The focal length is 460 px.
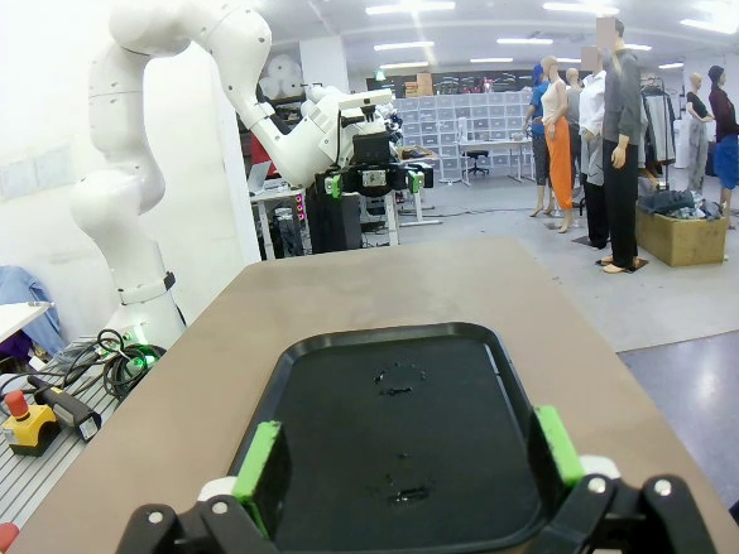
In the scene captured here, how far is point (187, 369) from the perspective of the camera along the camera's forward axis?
56.4 cm

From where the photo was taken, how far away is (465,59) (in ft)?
17.439

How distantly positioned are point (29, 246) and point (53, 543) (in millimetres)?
2338

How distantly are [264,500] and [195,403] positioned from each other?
16.57 inches

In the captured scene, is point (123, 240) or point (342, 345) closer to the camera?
point (342, 345)

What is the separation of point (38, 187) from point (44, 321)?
27.05 inches

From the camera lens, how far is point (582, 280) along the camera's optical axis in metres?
2.921

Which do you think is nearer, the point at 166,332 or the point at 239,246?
the point at 166,332

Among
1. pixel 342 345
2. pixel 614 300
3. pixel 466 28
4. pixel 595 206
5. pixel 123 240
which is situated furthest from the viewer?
pixel 466 28

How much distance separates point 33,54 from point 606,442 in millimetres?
2539

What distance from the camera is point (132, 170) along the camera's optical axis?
30.34 inches

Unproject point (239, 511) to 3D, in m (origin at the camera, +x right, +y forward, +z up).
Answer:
(-0.028, 0.087, -0.050)

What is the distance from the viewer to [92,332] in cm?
215.4

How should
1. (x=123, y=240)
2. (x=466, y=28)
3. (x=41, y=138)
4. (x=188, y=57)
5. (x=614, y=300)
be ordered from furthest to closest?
(x=466, y=28)
(x=614, y=300)
(x=41, y=138)
(x=188, y=57)
(x=123, y=240)

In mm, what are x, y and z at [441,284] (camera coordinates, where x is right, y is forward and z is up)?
(115, 727, -12)

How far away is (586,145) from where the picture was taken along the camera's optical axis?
131.84 inches

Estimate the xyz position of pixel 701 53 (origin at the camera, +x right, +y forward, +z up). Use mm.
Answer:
(4971, 4993, 3347)

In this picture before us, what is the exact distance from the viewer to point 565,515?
8.0 cm

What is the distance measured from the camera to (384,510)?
0.304 metres

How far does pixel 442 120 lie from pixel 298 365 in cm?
555.2

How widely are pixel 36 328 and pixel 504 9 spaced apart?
18.279 ft

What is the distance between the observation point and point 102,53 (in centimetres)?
65.5
